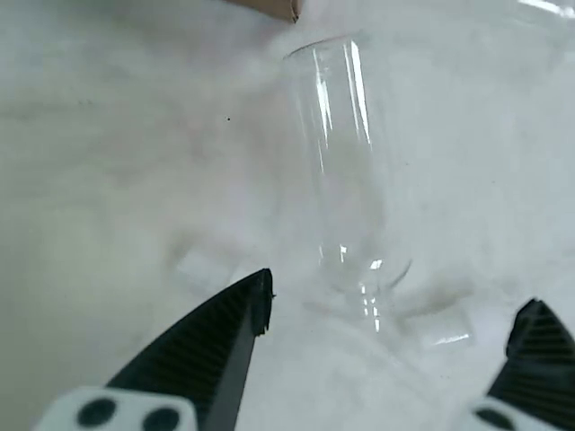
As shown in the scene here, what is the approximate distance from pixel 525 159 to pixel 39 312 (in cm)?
23.9

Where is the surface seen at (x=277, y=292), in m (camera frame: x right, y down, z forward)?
(-0.009, 0.037, 0.193)

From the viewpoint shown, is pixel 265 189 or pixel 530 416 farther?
pixel 265 189

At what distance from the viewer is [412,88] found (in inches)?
7.16

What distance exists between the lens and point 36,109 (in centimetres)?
18.5

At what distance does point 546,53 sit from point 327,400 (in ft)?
0.621

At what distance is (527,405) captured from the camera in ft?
0.252

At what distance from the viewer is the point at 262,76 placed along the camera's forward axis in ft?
0.598

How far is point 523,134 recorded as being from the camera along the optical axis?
0.183 metres

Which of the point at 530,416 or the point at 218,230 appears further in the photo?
the point at 218,230

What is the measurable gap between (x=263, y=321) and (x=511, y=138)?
140mm

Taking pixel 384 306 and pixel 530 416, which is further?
pixel 384 306

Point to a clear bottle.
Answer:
[346, 179]

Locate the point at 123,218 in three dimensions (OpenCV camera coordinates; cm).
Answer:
(-8.0, 0.1, 19.0)

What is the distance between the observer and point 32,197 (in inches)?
7.44

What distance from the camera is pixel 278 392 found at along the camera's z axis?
0.199 metres

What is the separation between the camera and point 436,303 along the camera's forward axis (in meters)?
0.192

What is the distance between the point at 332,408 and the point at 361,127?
136 mm
